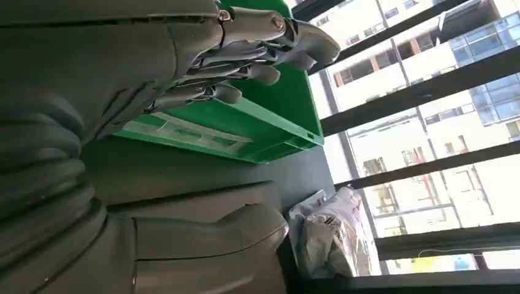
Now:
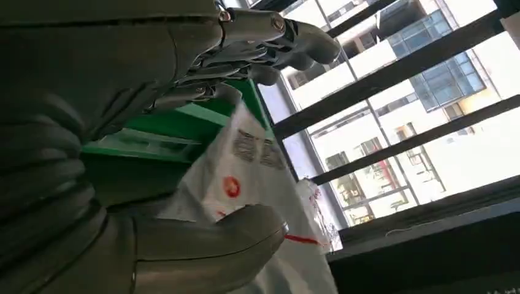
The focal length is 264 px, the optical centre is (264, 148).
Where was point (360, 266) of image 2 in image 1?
out of view
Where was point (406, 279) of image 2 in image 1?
out of view
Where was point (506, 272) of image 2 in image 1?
out of view
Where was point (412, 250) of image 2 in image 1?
out of view
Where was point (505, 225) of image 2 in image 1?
out of view
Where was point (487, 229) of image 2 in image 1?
out of view
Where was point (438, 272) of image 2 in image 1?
out of view
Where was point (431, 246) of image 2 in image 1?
out of view
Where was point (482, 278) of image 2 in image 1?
out of view
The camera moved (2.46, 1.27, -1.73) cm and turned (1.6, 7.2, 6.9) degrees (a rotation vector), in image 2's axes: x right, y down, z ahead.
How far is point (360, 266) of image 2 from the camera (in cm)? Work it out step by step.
Same point in image 1: out of view, so can't triangulate
Depth: about 34.0 cm
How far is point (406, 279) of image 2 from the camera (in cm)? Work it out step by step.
Same point in image 1: out of view, so can't triangulate
Depth: about 31.5 cm
